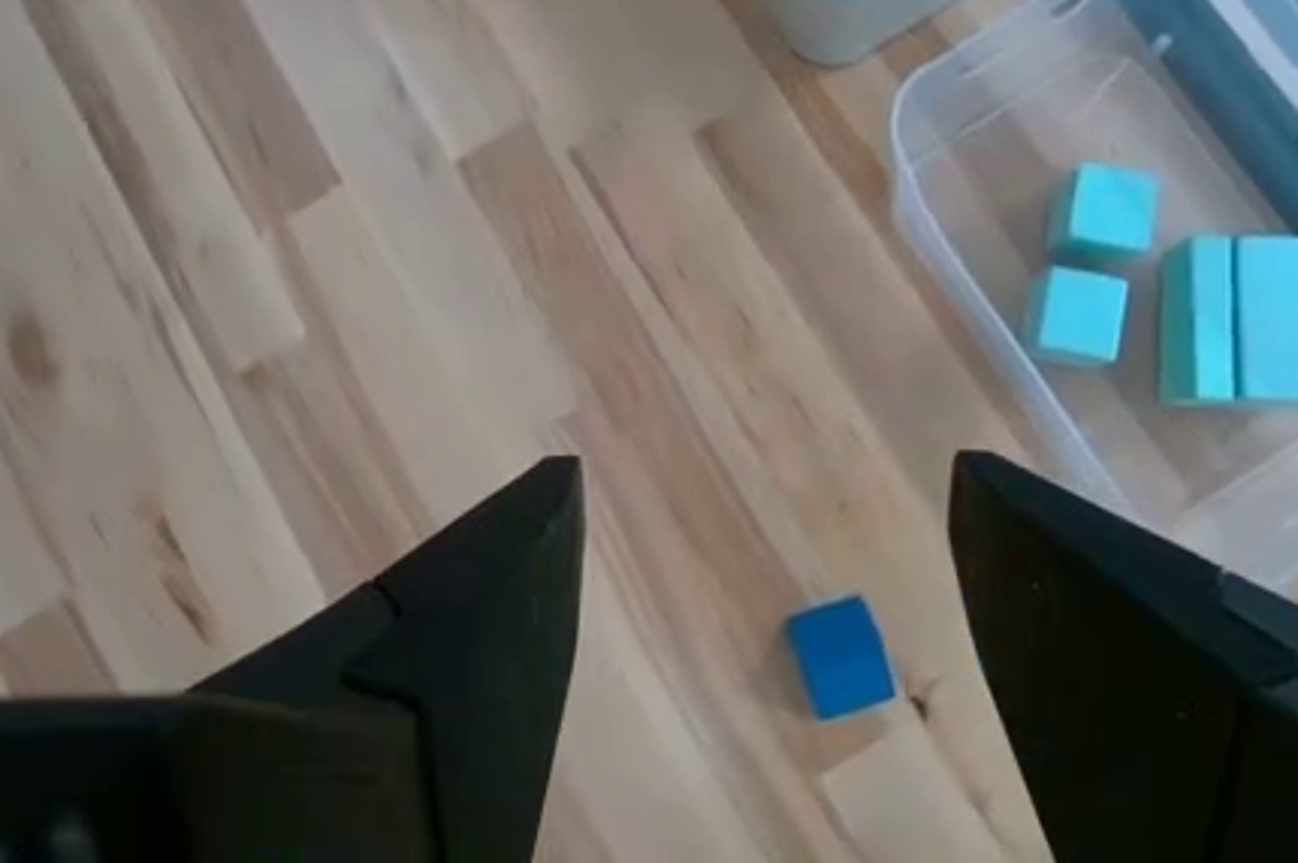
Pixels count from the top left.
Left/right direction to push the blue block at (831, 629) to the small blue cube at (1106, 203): right.
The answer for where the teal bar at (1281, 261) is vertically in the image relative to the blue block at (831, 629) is up.
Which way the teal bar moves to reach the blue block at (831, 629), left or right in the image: left.
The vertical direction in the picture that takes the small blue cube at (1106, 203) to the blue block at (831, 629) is down.
